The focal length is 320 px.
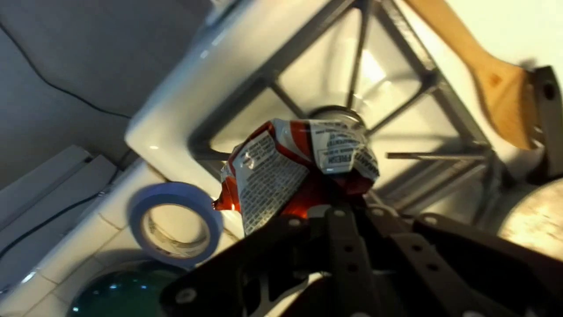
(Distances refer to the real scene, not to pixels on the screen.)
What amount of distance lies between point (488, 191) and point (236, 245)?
1.150 feet

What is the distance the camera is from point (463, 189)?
1.315 feet

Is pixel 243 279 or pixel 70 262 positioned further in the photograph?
pixel 70 262

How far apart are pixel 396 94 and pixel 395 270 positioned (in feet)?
0.956

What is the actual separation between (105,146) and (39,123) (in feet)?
0.957

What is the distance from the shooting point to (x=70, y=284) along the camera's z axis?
18.28 inches

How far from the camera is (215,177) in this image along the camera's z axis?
38.6 centimetres

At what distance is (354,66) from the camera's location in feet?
1.004

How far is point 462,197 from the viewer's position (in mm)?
407

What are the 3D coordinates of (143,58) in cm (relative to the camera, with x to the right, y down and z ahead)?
(-54.6, -39.7, 125.4)

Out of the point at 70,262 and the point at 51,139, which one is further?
the point at 51,139

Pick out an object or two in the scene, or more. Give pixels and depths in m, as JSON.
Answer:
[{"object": "blue tape roll", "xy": [173, 194], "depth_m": 0.363}, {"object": "burner grate", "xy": [409, 47], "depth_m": 0.318}, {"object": "bag", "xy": [347, 145], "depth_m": 0.150}]

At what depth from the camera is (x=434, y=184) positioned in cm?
37.3

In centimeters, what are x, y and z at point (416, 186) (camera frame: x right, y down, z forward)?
(15.5, 3.0, 37.9)

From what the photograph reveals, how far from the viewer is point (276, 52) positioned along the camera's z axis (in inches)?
12.46

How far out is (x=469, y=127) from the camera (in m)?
0.345

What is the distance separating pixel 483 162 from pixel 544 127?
64mm

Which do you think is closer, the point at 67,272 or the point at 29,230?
the point at 67,272
